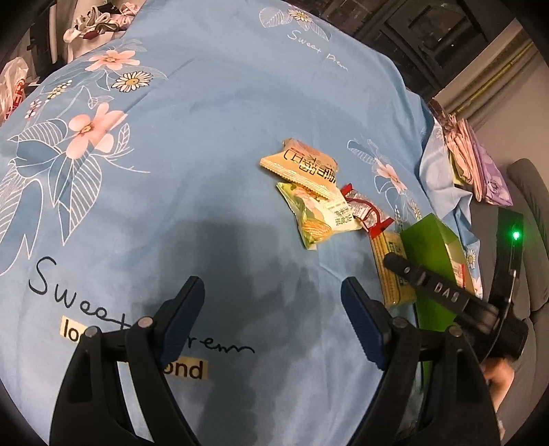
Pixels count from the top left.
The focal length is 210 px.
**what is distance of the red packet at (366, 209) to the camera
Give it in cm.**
24.0

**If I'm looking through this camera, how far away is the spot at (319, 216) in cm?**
20.3

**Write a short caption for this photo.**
Gripper approaching snack packets on a bed

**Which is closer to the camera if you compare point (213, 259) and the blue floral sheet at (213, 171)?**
point (213, 259)

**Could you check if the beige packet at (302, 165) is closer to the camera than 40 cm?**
yes

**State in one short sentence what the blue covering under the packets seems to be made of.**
It seems to be made of woven fabric.

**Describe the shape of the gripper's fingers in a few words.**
Long, tapered and ribbed

